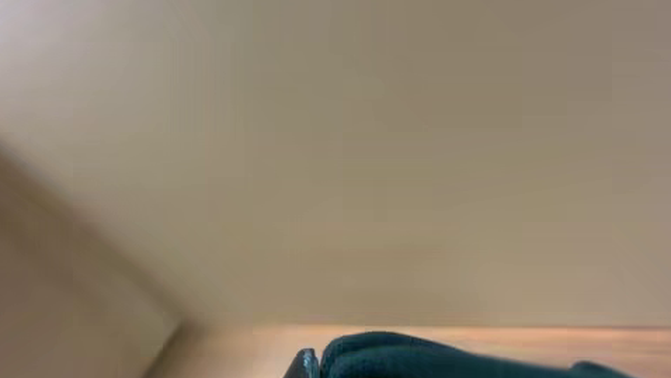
- How far is the surface at (324, 177) from where the picture was taken? In centimetres, please. Leave out the unit.
= 63
- How far is the surface at (21, 318) from where the picture was taken? In centimetres, please. Leave out the unit.
= 90
- How far is the surface at (156, 377) from where the picture was taken? In centimetres, please. Leave out the unit.
= 102
- How far is the surface at (497, 141) from where the picture was taken? In centimetres, please. Leave out the unit.
= 49
